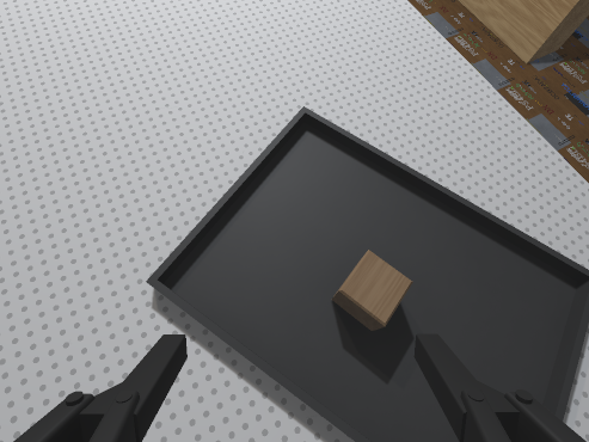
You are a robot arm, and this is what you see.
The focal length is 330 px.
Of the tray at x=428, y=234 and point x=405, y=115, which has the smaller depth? The tray at x=428, y=234.
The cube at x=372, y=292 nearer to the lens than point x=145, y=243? Yes.
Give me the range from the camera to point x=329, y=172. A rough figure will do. 29 cm.
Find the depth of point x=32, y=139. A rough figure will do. 30 cm.
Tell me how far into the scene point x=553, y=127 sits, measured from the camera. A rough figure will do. 121 cm.
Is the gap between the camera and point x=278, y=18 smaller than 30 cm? No.
